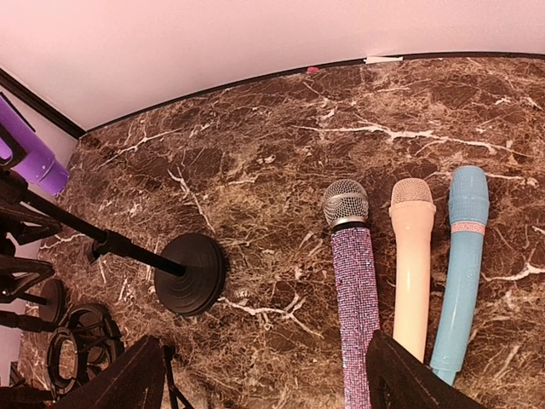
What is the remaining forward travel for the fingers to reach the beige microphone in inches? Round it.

6 inches

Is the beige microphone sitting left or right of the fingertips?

right

